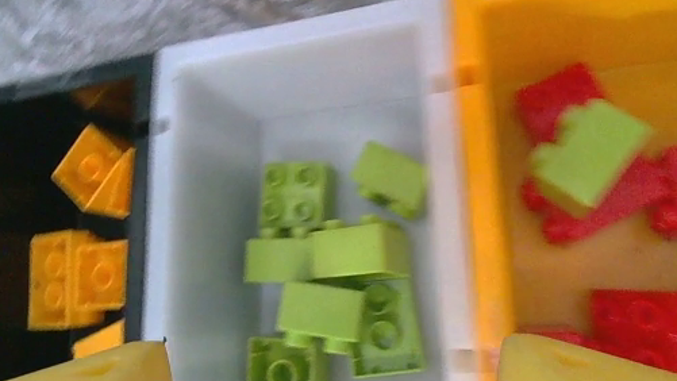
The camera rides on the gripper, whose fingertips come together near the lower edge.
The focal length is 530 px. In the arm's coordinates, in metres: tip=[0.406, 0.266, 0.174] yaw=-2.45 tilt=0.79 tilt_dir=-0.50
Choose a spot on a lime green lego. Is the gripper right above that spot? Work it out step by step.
Lime green lego: pixel (577, 169)
Spot straight below the gripper: (458, 331)
Error right in the image ≈ 0.052 m
Error up in the image ≈ 0.052 m
Image right, in the arm's axes = (cos(yaw), sin(yaw)) = (cos(-2.45), sin(-2.45)) = (-0.770, -0.638)
Image up, in the arm's axes = (-sin(yaw), cos(yaw)) = (0.638, -0.770)
Move = error right × image right + error up × image up = 0.052 × (-0.770, -0.638) + 0.052 × (0.638, -0.770) = (-0.007, -0.073) m
Target = tip + move = (0.406, 0.266) + (-0.007, -0.073) = (0.399, 0.193) m
Distance to move = √((-0.007)² + (-0.073)²) = 0.073 m
Lined up (within 0.02 m)? 0.073 ≥ 0.02, so no
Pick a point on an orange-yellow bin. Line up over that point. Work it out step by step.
Orange-yellow bin: pixel (661, 22)
Spot straight below the gripper: (458, 331)
Error right in the image ≈ 0.089 m
Error up in the image ≈ 0.108 m
Image right, in the arm's axes = (cos(yaw), sin(yaw)) = (cos(-2.45), sin(-2.45)) = (-0.770, -0.638)
Image up, in the arm's axes = (-sin(yaw), cos(yaw)) = (0.638, -0.770)
Move = error right × image right + error up × image up = 0.089 × (-0.770, -0.638) + 0.108 × (0.638, -0.770) = (0.000, -0.140) m
Target = tip + move = (0.406, 0.266) + (0.000, -0.140) = (0.406, 0.126) m
Distance to move = √(0.000² + (-0.140)²) = 0.140 m
Lined up before moving (within 0.02 m)? 0.140 ≥ 0.02, so no
